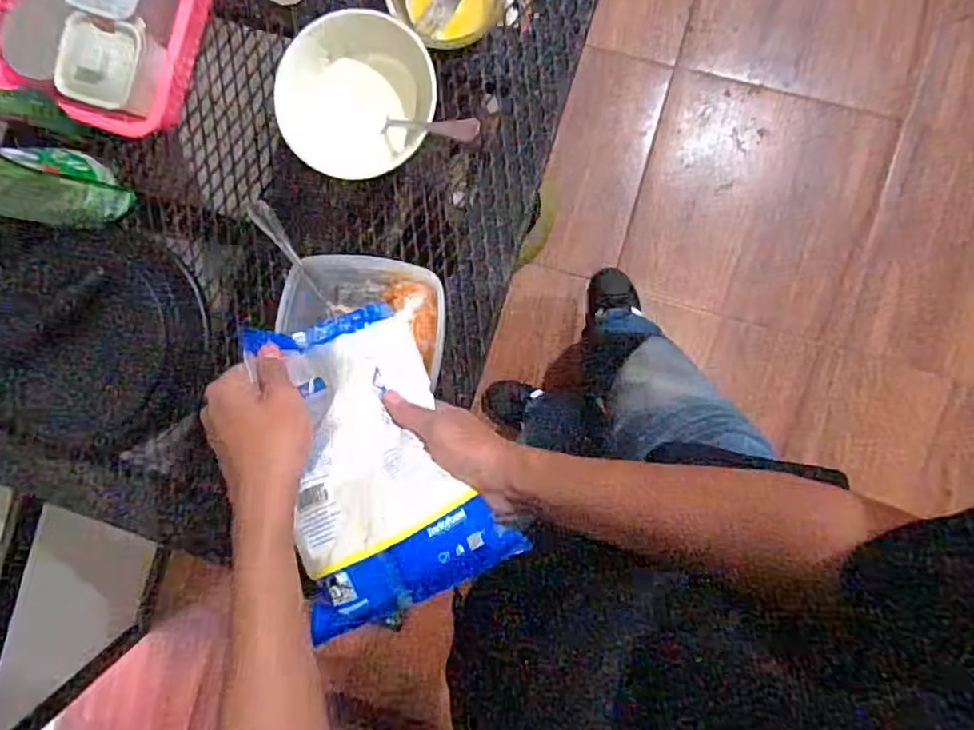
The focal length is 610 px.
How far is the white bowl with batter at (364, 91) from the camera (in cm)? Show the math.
Endpoints: (355, 8), (355, 181)
True size ≈ 17.2 cm
Size in the image = 181 − 8 = 173 px
Distance from the camera = focal length × true size / size in the image = 610 × 17.2 / 173 = 60.6 cm
